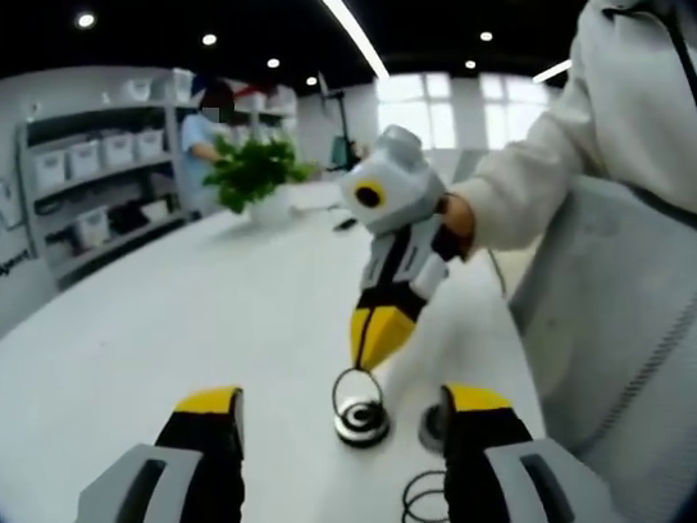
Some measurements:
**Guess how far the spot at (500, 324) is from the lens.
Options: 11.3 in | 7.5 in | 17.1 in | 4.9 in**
11.3 in

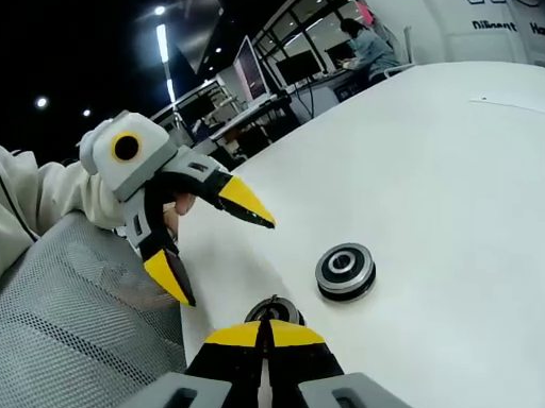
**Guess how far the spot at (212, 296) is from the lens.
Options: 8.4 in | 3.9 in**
8.4 in

